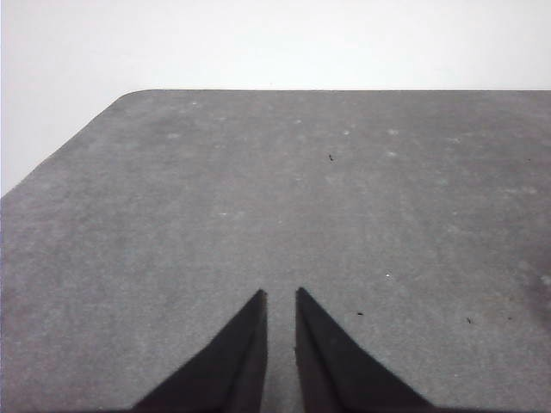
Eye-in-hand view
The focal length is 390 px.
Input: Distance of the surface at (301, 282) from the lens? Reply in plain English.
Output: From where the picture was taken, the surface at (301, 282) is about 11.6 in away.
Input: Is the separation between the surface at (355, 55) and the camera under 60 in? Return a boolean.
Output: true
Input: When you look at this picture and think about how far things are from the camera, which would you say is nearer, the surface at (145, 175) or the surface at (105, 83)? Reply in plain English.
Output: Measured from the camera, the closer of the surface at (145, 175) and the surface at (105, 83) is the surface at (145, 175).
